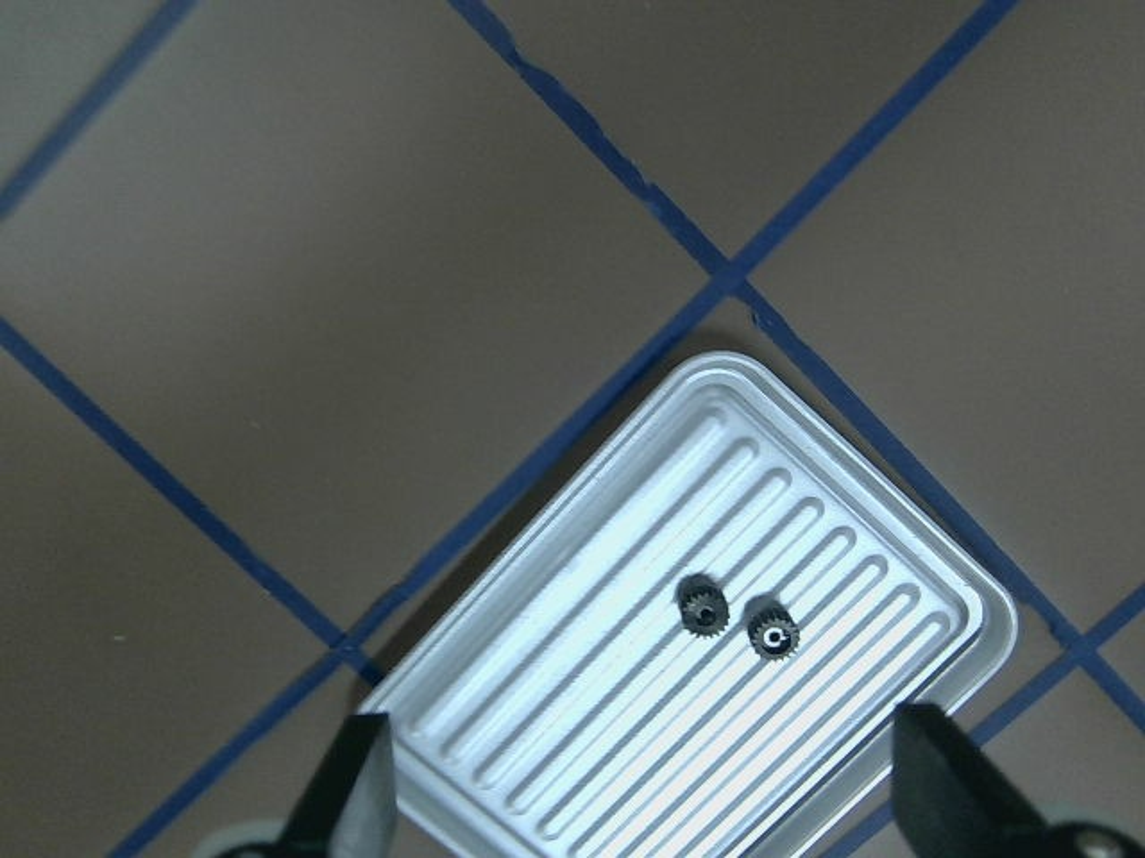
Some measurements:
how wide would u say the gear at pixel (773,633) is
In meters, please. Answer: about 0.021 m
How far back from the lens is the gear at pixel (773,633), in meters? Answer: about 0.374 m
